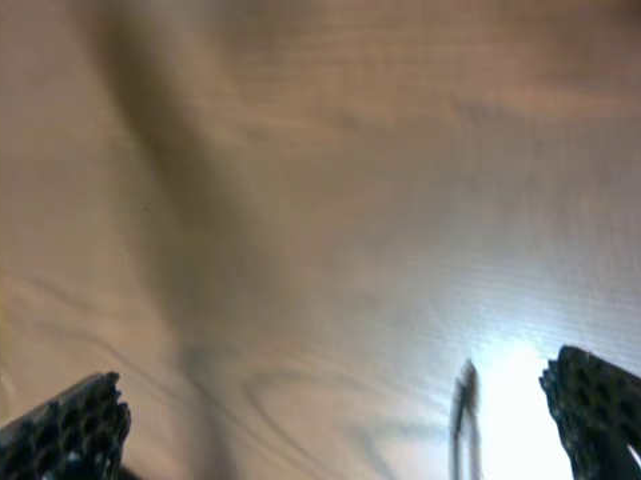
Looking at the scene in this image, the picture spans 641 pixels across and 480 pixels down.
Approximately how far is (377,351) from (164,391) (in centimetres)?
26.8

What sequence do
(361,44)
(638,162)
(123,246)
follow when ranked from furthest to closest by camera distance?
1. (123,246)
2. (361,44)
3. (638,162)

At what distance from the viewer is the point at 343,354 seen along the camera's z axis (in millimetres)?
311

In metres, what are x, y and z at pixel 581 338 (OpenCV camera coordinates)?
(0.133, 0.050, 0.221)

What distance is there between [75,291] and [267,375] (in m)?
0.33

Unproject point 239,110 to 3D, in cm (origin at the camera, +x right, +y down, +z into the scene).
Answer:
(-6.5, -10.5, 34.7)

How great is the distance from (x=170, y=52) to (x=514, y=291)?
0.35m

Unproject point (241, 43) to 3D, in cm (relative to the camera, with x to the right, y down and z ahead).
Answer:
(-6.3, -15.5, 33.9)

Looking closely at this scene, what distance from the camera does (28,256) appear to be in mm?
626

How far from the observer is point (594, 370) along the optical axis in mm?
80

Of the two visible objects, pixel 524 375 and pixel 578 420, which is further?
pixel 524 375

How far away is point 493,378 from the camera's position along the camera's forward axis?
25.0cm

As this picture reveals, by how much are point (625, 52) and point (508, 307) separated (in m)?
0.14

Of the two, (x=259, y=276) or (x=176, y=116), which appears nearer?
(x=259, y=276)

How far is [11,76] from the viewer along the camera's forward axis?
0.60m

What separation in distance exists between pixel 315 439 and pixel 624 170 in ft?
0.89

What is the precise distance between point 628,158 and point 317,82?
0.19 meters

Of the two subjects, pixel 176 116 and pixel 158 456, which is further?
pixel 158 456

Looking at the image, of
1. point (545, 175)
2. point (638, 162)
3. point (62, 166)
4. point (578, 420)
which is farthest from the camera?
point (62, 166)

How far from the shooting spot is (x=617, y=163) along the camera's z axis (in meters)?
0.20

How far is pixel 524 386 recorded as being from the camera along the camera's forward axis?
0.24 metres

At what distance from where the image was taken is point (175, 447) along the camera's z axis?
0.45 meters

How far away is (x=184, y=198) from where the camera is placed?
399 millimetres
